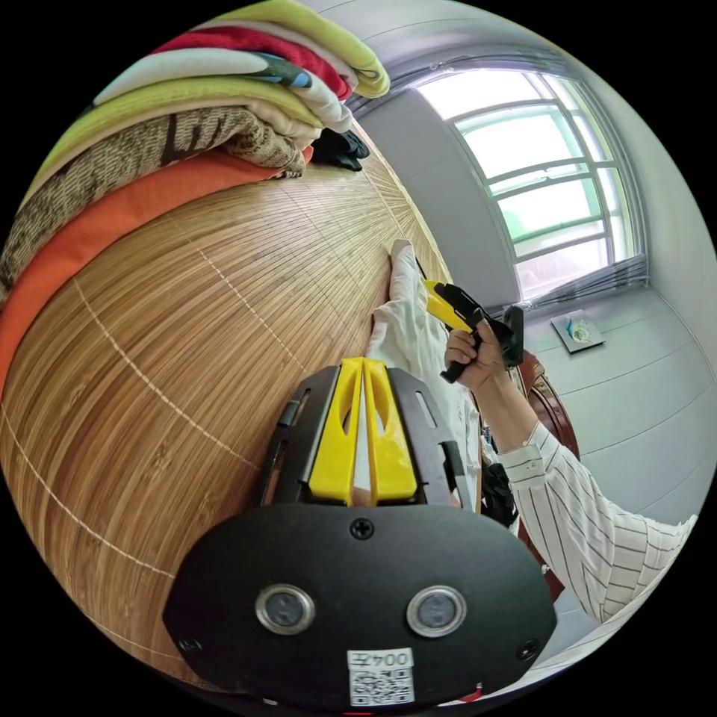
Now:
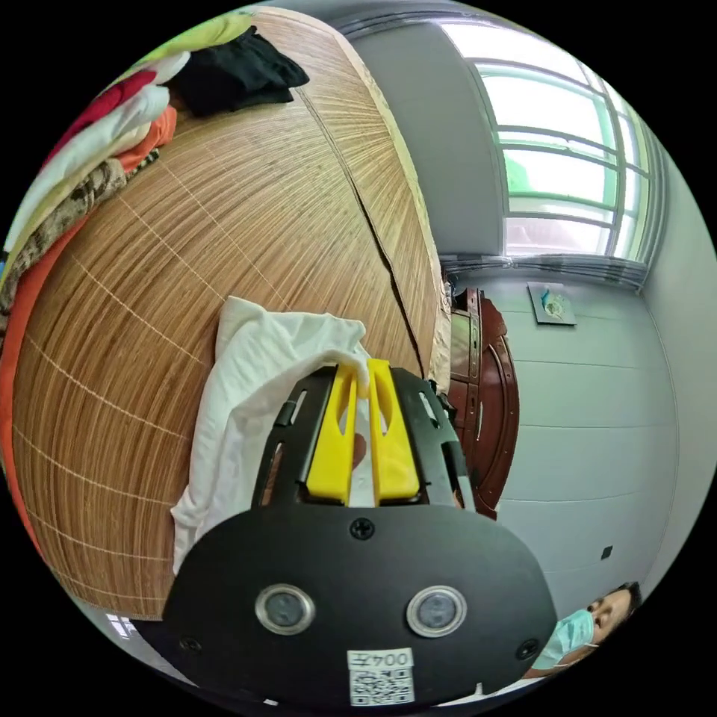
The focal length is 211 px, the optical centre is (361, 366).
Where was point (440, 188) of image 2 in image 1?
[452, 252]
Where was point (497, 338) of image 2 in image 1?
[538, 380]
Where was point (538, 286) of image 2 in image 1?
[560, 319]
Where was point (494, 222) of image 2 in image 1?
[506, 271]
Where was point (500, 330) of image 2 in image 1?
[538, 371]
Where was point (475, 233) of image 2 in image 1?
[492, 286]
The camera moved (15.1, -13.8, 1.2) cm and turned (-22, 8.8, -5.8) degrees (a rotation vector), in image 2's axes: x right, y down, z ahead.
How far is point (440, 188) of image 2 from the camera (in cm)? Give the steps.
In image 1: (452, 252)
Lens distortion: too large to triangulate
Depth ~ 200.1 cm
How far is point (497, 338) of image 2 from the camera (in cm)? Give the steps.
In image 1: (538, 380)
Lens distortion: too large to triangulate
Depth ~ 240.5 cm
